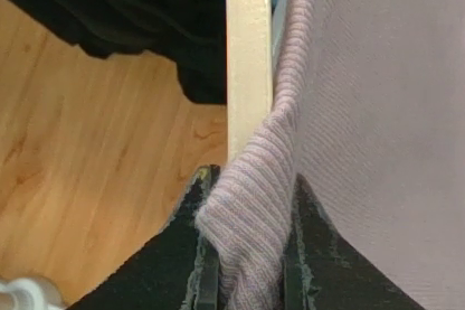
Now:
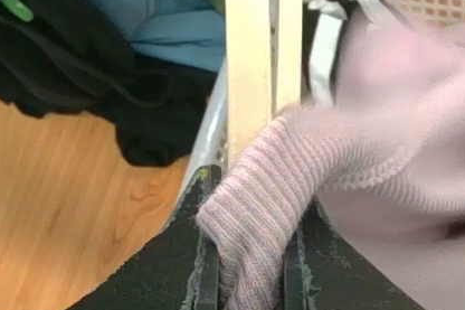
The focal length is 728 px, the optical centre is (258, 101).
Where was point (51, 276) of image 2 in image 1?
[120, 214]
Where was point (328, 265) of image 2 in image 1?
on the gripper
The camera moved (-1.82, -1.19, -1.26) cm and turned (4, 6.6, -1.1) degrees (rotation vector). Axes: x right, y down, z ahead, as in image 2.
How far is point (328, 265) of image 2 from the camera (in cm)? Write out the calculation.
In image 1: it moves with the camera, so can't triangulate
Depth ≈ 9.9 cm
